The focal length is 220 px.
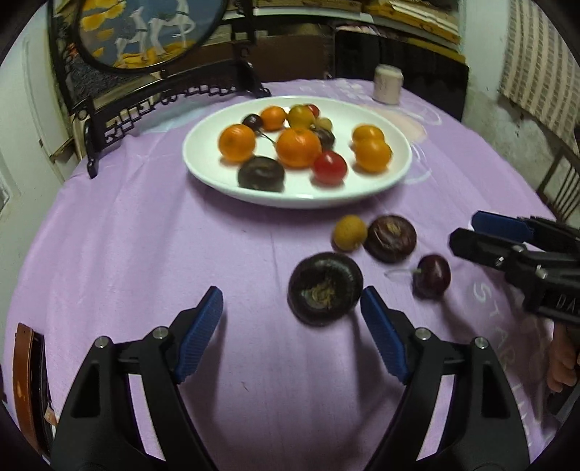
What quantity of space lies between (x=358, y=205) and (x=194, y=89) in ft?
1.335

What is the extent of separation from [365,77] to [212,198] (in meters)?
2.764

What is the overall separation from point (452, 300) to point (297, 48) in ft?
3.857

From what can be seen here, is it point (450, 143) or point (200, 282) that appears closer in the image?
point (200, 282)

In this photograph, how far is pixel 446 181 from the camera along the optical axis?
0.730 feet

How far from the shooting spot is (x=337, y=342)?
120mm

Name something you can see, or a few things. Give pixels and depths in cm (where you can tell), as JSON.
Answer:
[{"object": "red tomato", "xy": [328, 166], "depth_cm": 18.2}, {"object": "white oval ceramic plate", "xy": [398, 159]}, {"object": "pale stem", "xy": [402, 271], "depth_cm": 14.9}, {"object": "purple tablecloth", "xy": [144, 253], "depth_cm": 15.9}, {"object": "pale drink can", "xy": [387, 84], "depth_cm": 37.0}, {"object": "small yellow bumpy fruit", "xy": [349, 232], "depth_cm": 15.1}]

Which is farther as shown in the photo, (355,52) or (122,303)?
(355,52)

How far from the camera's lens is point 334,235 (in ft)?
0.525

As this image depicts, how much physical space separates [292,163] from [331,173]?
0.043 meters

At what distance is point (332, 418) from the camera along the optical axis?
89mm

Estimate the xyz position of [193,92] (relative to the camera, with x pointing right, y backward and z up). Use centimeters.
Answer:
(-19.9, -36.2, 28.2)

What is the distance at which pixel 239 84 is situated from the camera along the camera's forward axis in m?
0.411

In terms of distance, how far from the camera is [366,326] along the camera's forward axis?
0.125 meters

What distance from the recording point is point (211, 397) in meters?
0.096

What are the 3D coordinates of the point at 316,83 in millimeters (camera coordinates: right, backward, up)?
(69, -492, 382)

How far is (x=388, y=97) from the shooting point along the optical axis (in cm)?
39.2

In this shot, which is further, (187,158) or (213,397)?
(187,158)
